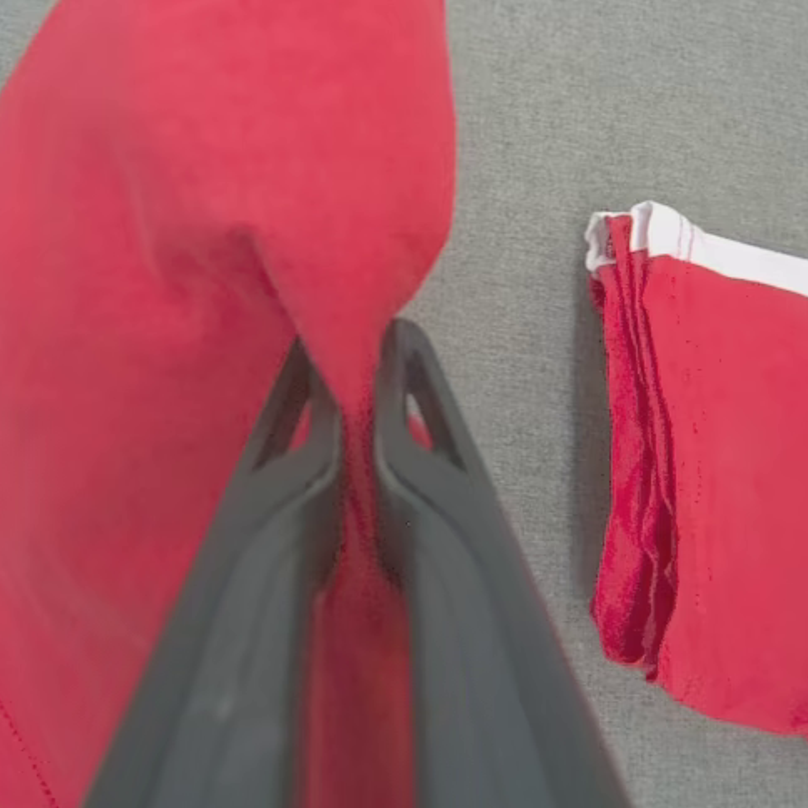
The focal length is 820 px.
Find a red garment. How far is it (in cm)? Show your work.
Pixel: (797, 591)
Endpoints: (795, 258), (800, 733)
Span in pixels = √((800 − 795)² + (733 − 258)²) = 475 px
Physical span ≈ 14.9 cm
Distance = focal length × physical span ÷ span in pixels = 820 × 14.9 ÷ 475 = 25.7 cm
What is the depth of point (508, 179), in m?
0.302
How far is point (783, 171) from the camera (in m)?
0.338
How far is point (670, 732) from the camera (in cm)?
25.7
